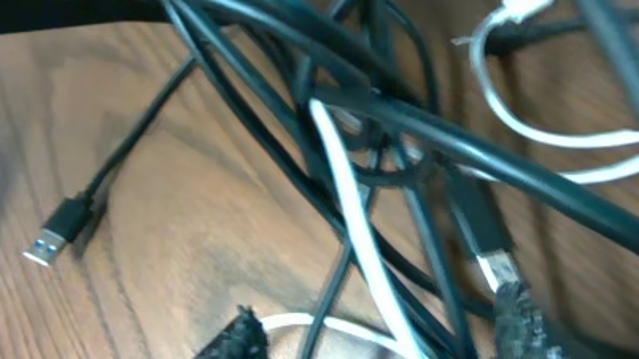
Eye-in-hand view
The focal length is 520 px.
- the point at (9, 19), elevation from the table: 11.7 centimetres
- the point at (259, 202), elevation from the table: 0.0 centimetres
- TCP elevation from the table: 7.7 centimetres
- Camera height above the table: 17.1 centimetres
